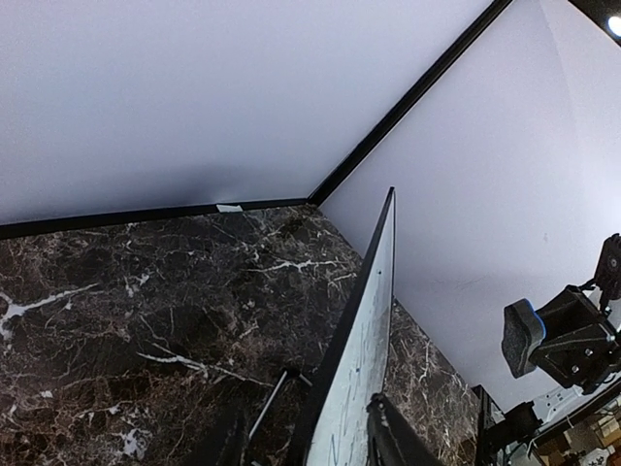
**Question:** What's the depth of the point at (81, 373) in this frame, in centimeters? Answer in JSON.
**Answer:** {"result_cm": 23.5}

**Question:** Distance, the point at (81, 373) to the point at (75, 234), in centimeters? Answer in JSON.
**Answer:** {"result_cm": 17.0}

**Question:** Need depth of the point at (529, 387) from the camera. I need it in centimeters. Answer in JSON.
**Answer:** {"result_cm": 71.7}

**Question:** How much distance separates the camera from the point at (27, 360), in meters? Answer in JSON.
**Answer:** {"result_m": 0.205}

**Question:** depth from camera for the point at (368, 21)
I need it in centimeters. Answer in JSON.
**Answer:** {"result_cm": 44.8}

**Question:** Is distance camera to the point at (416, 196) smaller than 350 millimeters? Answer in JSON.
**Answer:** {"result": false}

